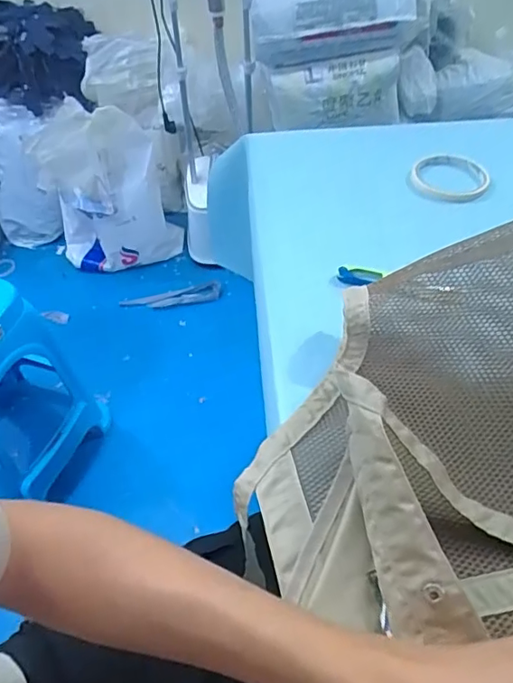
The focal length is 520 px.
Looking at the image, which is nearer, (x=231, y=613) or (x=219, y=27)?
(x=231, y=613)

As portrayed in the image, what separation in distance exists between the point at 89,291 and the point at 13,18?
0.89m

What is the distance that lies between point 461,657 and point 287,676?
3.27 inches

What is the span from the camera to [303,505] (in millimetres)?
363

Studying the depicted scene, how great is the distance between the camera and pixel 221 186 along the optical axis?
135.9 centimetres

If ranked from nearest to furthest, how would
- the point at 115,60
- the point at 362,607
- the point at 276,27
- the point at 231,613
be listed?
the point at 231,613 < the point at 362,607 < the point at 276,27 < the point at 115,60

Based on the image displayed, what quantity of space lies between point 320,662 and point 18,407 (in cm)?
126.4

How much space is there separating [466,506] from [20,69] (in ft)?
6.08

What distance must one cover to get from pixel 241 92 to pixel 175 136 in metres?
0.32

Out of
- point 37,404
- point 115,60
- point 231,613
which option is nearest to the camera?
point 231,613

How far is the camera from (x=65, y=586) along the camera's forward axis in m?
0.31

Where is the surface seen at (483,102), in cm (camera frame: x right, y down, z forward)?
(65.8, -69.6, 151.6)

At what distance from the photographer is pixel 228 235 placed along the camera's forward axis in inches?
60.01

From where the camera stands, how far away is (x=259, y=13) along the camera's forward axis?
125.6cm

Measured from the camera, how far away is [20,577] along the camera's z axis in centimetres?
32.1

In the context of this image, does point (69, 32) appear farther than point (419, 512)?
Yes

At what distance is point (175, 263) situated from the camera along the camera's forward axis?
1.72 m

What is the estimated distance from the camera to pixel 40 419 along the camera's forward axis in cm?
134.3

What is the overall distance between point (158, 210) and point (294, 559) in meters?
1.43

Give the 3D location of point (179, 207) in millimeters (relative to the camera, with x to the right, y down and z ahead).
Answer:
(-291, -506, 1927)

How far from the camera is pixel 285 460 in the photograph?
1.271 ft

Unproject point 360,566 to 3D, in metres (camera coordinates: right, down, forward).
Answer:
(0.064, 0.139, 0.332)

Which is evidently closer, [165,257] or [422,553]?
[422,553]
